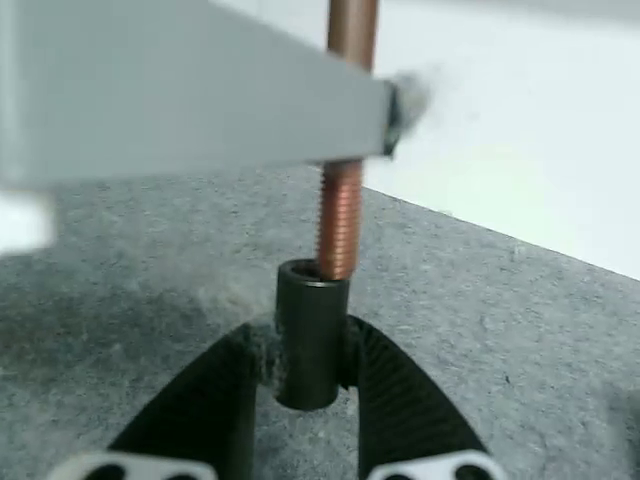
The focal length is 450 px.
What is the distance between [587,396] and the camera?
28.2 cm

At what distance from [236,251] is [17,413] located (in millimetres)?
194

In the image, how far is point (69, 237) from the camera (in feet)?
1.276

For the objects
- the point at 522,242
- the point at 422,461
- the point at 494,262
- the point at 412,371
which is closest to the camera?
the point at 422,461

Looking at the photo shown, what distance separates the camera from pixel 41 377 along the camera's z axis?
0.258 metres

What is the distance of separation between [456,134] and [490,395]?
274mm

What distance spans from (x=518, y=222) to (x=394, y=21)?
23.7cm

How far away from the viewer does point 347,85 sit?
76 millimetres

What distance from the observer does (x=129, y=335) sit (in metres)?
0.293

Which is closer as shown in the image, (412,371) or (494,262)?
(412,371)

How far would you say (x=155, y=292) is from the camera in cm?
33.3

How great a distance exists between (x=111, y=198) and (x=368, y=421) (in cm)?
44.1

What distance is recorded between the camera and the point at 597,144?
390 millimetres

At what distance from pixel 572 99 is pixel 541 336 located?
20.7 cm

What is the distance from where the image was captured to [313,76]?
2.63 inches

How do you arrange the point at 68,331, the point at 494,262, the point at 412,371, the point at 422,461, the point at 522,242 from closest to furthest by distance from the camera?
the point at 422,461 → the point at 412,371 → the point at 68,331 → the point at 494,262 → the point at 522,242

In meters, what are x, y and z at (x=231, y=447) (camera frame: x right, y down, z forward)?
(-0.018, 0.038, 0.082)

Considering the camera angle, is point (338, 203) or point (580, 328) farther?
point (580, 328)

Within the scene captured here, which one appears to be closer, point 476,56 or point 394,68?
point 476,56

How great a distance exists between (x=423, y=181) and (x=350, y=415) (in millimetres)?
309

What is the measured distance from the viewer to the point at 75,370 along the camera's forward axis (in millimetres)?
265

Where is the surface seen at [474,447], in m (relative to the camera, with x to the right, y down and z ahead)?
(0.025, 0.037, 0.080)

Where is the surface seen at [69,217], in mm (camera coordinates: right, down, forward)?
(-243, -21, 419)
